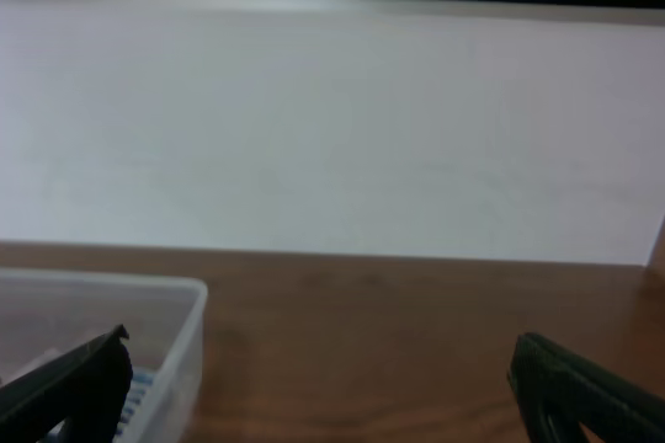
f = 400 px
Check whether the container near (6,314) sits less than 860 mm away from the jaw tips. yes
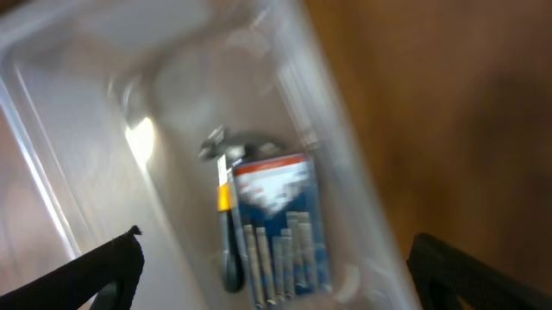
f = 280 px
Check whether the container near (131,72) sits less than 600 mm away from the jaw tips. yes
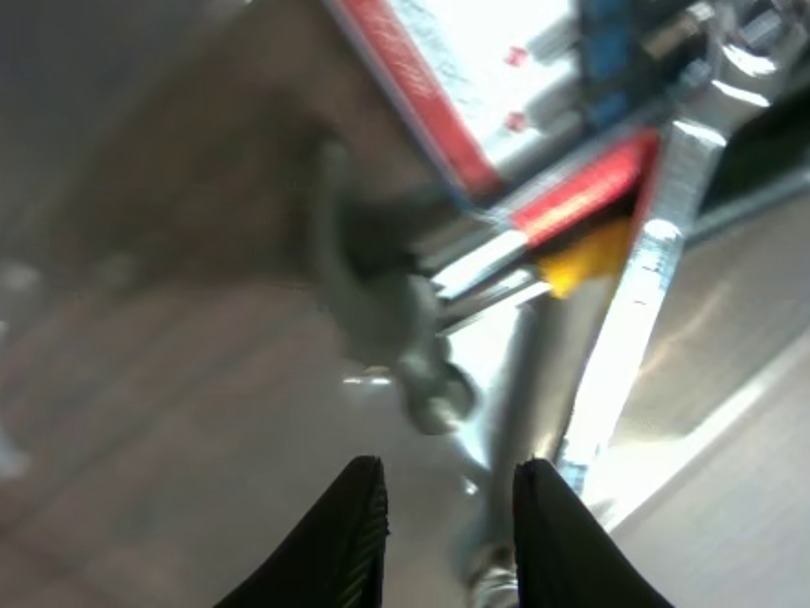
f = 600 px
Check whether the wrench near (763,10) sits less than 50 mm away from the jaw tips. no
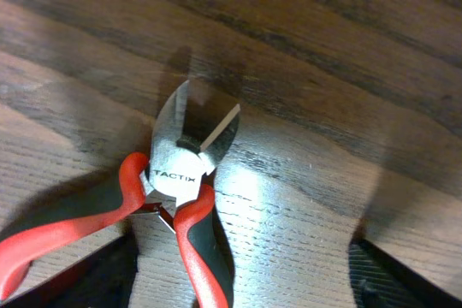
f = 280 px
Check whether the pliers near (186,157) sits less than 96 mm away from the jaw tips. yes
